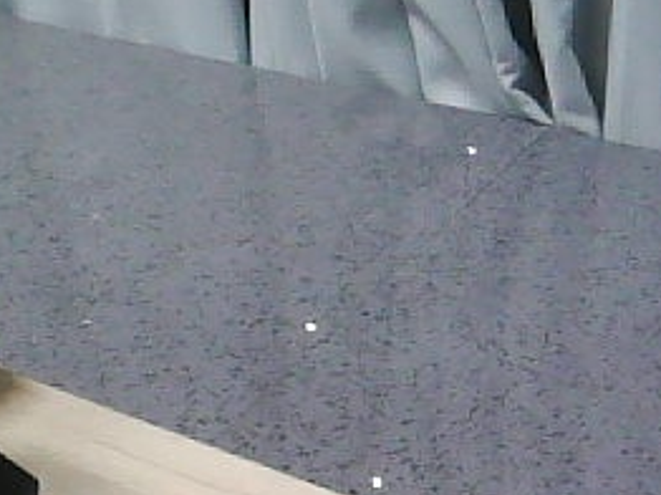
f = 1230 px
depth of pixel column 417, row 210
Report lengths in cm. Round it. 60 cm
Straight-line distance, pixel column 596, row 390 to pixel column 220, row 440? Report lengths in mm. 143 mm
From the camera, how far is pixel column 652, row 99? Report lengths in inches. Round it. 25 in
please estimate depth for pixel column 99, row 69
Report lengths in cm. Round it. 77 cm
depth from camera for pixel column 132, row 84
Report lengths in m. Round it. 0.75 m
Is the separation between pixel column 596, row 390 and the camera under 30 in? yes
